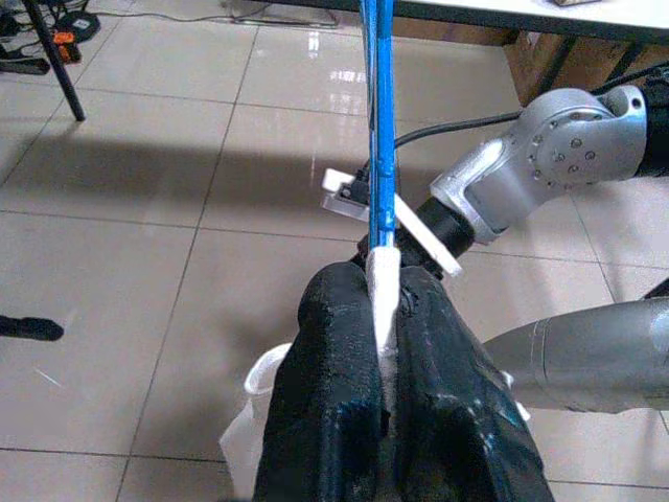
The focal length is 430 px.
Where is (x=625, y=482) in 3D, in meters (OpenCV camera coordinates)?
(0.598, 0.477, 0.886)

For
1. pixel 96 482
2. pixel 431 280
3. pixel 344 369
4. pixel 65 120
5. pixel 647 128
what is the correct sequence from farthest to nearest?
pixel 65 120, pixel 96 482, pixel 647 128, pixel 431 280, pixel 344 369

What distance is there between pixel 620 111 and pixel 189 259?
38.99 inches

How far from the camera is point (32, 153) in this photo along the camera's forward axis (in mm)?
1220

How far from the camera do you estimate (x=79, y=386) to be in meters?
0.879

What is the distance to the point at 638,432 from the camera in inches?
37.15

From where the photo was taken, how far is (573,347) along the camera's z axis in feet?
1.401

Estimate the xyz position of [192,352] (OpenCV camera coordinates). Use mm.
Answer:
(-323, 220, 936)

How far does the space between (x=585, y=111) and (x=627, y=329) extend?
9.96 inches

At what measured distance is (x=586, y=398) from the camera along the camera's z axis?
0.426 metres

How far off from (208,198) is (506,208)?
1039 millimetres

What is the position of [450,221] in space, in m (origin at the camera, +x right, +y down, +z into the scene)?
(0.073, -0.021, 0.279)

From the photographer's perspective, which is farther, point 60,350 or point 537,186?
point 60,350

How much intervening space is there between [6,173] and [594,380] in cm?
143.8

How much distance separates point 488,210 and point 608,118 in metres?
0.083

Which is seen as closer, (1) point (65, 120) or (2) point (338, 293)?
(2) point (338, 293)

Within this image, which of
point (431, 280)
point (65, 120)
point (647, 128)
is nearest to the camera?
point (431, 280)

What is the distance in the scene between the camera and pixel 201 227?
1129 mm

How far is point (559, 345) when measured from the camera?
17.31 inches

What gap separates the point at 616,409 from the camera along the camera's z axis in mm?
422

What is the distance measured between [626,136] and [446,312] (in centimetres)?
23.6

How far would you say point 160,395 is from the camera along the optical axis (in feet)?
2.898

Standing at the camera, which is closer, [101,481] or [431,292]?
[431,292]
